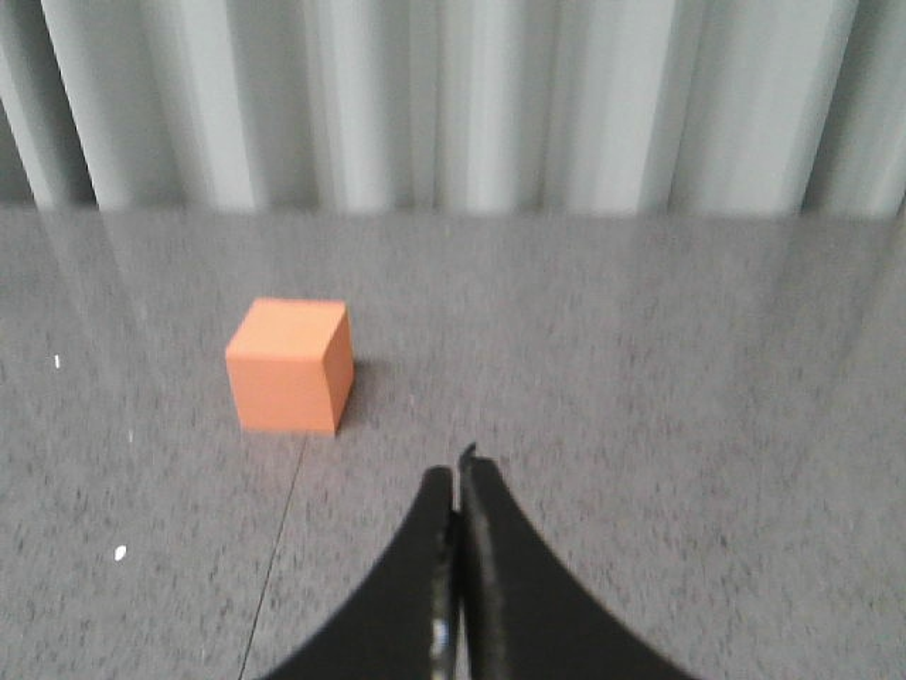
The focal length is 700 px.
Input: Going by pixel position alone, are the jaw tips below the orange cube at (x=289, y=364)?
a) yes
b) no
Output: a)
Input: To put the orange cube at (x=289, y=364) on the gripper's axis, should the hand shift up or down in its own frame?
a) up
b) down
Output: b)
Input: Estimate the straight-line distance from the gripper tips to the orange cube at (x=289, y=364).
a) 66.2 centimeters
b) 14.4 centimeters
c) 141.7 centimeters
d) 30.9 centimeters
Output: d)
